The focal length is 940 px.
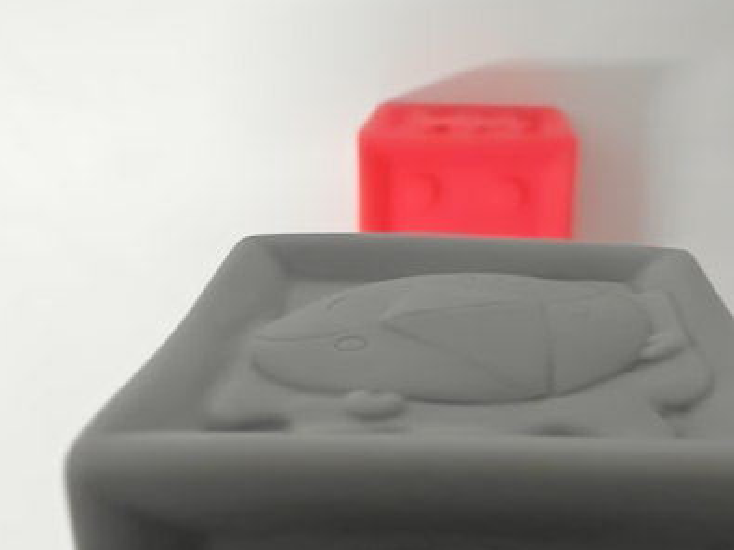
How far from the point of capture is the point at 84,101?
11.43 inches

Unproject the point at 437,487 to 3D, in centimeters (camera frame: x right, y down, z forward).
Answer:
(0.5, 1.6, 6.9)

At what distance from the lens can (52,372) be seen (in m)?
0.32

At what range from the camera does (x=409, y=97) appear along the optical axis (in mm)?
279

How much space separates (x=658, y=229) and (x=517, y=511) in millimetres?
231

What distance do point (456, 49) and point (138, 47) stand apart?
0.304 feet

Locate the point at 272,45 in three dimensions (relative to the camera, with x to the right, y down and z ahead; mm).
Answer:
(-27, -67, 279)

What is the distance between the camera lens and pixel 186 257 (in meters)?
0.30

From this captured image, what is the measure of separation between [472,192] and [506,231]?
0.01 metres

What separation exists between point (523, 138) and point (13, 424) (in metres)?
0.20

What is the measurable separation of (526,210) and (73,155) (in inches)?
5.66

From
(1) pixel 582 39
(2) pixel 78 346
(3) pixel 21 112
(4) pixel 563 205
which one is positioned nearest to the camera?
(4) pixel 563 205

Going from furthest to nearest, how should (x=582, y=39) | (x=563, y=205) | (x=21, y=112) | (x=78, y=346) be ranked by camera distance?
(x=78, y=346)
(x=21, y=112)
(x=582, y=39)
(x=563, y=205)

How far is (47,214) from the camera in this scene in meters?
0.30

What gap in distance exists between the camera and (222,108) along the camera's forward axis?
28.6cm

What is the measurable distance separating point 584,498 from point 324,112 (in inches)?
8.90

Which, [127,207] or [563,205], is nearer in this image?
[563,205]

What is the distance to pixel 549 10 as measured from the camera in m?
0.27

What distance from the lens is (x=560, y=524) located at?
6.9cm

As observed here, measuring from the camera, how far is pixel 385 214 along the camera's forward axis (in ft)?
0.78

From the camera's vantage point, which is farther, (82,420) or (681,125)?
(82,420)

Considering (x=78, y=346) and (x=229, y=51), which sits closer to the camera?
(x=229, y=51)

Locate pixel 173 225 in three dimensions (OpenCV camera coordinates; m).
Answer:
(-0.059, -0.015, 0.299)
